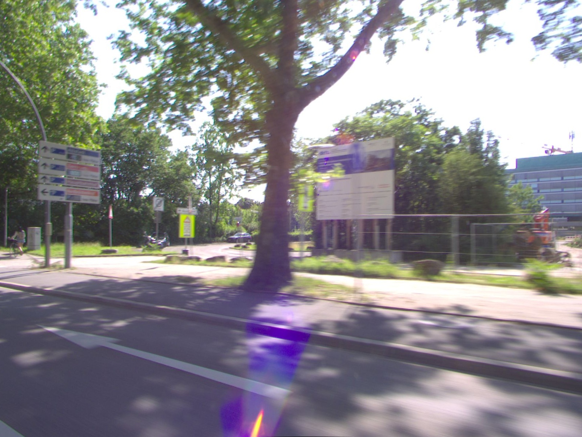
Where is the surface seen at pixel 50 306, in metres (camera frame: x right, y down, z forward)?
(-5.10, 1.79, 7.79)

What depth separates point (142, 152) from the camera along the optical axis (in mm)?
41170

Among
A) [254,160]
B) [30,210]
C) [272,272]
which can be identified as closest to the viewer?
[272,272]

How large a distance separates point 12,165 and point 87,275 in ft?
74.0

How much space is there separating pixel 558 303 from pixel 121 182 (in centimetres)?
3876

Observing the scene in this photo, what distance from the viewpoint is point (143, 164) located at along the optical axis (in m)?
39.5

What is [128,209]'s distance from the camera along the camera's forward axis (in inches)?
1400

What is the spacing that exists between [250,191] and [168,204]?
104ft

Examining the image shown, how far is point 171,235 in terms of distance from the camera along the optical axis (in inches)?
1762

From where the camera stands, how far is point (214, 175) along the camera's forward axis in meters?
56.1

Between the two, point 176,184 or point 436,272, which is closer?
point 436,272

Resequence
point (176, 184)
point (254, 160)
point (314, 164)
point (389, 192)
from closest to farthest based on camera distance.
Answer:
point (254, 160) < point (389, 192) < point (314, 164) < point (176, 184)

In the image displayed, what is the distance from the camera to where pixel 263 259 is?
872 centimetres

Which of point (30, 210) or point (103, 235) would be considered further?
point (103, 235)

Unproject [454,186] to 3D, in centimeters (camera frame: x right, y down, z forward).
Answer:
(1023, -192, 2191)

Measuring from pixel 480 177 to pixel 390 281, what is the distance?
13061mm

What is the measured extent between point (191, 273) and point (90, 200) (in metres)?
6.19

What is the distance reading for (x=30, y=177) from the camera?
2637 centimetres

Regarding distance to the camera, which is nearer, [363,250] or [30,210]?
[363,250]

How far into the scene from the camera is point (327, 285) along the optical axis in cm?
872

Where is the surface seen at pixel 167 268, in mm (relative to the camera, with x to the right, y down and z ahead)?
(-4527, 1790, 13323)

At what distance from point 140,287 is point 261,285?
3231 mm

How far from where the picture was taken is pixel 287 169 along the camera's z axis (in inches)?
349
